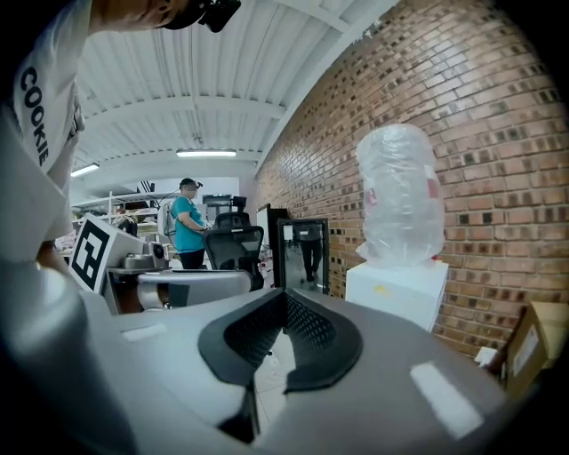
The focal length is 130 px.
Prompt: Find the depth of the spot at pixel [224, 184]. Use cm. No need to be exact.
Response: Approximately 332 cm.

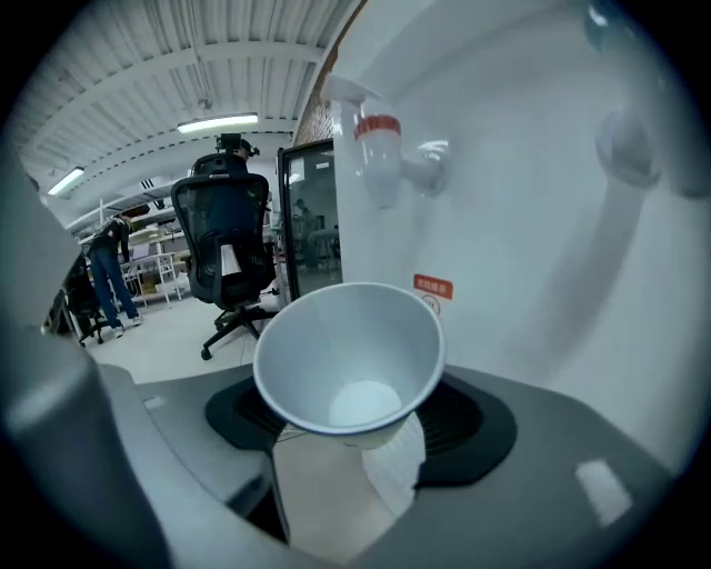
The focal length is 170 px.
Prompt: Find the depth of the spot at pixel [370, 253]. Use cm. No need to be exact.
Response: Approximately 14 cm.

